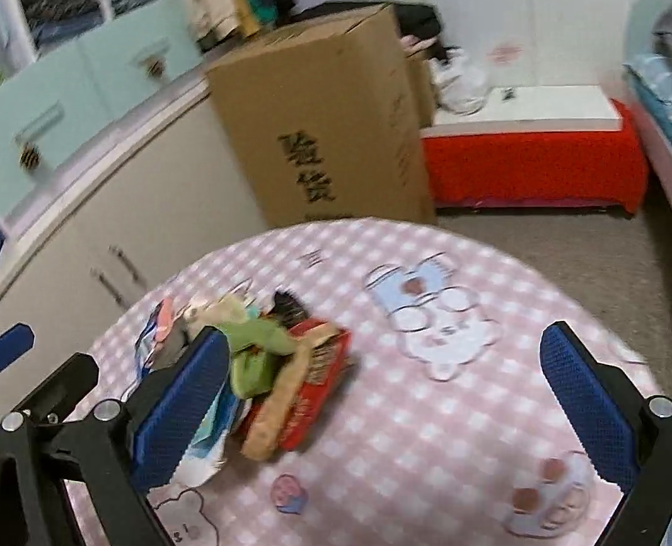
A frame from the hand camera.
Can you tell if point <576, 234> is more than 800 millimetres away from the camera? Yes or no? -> Yes.
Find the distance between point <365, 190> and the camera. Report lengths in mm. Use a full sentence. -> Looking through the camera, point <365, 190> is about 993 millimetres away.
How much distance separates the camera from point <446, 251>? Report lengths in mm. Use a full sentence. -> In this image, the depth of point <446, 251> is roughly 354 millimetres.
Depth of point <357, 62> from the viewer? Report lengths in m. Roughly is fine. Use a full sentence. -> The camera sees point <357, 62> at a depth of 0.73 metres.
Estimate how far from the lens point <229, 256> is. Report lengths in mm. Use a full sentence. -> The distance from the camera to point <229, 256> is 453 millimetres.
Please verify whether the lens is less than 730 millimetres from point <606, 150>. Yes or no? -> No.
